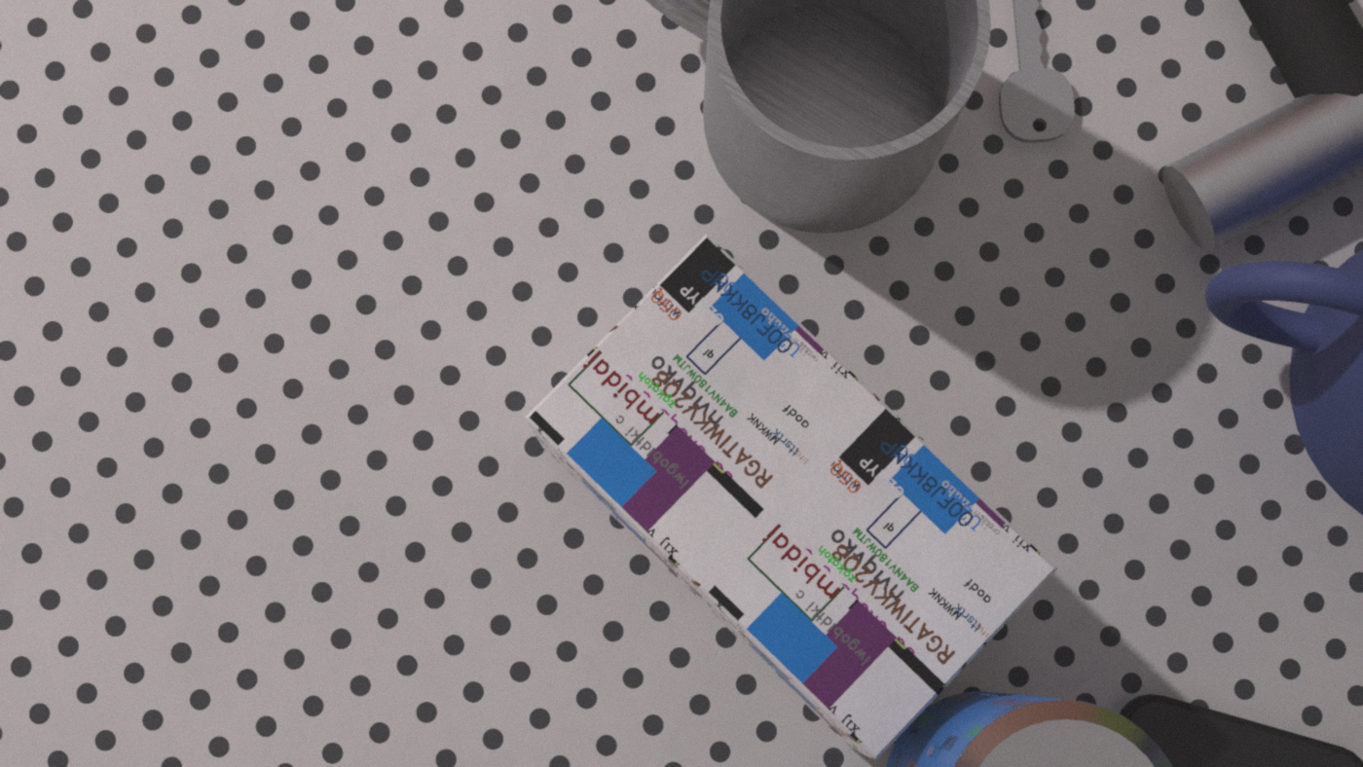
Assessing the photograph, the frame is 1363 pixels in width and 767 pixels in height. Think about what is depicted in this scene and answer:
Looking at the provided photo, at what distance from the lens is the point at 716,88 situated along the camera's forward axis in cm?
54.0

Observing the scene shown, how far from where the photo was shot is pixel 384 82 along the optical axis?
0.614 meters

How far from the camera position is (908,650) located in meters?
0.518

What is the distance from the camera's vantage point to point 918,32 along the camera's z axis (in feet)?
1.963

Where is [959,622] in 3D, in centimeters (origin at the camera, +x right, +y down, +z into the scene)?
(6.7, 5.8, 51.9)

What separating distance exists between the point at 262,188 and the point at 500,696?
0.158 meters

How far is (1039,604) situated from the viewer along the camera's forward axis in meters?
0.596

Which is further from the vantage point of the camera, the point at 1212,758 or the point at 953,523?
the point at 1212,758

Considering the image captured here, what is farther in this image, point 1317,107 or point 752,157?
point 1317,107

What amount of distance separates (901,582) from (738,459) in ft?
0.161

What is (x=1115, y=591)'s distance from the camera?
0.597 m

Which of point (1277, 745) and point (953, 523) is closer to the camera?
point (953, 523)

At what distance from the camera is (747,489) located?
1.717ft

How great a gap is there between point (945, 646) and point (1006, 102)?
0.172 meters

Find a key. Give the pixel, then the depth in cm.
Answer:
(1034, 86), 61.1 cm

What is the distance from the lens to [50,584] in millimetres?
596

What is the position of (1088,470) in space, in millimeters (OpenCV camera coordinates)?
(114, 24, 601)

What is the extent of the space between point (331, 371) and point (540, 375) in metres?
0.059
